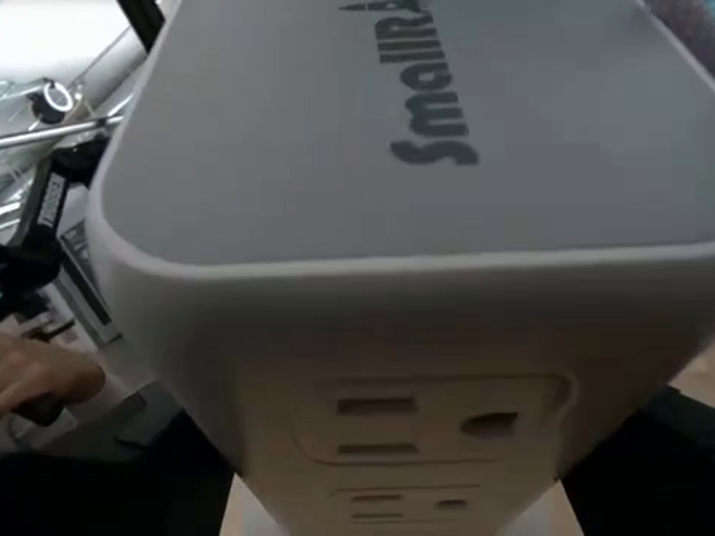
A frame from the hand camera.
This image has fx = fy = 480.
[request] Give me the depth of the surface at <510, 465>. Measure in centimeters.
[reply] Roughly 7.6 cm.
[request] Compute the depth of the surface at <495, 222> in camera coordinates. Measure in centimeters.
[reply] Roughly 4.8 cm.
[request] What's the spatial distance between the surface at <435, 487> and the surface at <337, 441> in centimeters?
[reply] Roughly 2.7 cm.
